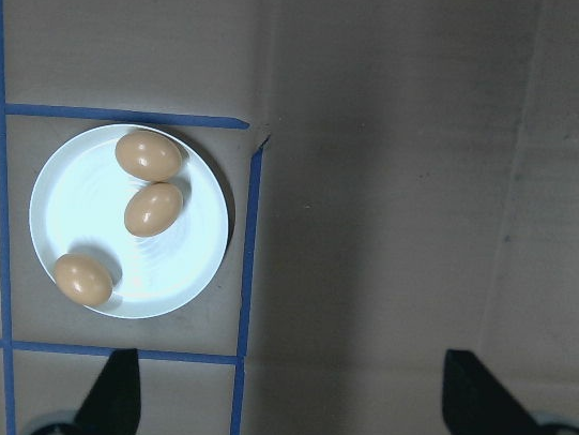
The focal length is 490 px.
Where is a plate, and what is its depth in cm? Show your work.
Location: (178, 266)
Endpoints: (48, 159), (210, 280)
Size in the image = sqrt((210 - 48)^2 + (280 - 159)^2) = 202 px
Physical size ≈ 18.2 cm
Distance from the camera = focal length * physical size / size in the image = 490 * 18.2 / 202 = 44.1 cm
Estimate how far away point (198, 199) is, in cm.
45.4
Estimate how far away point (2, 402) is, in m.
0.509
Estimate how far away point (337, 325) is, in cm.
48.2
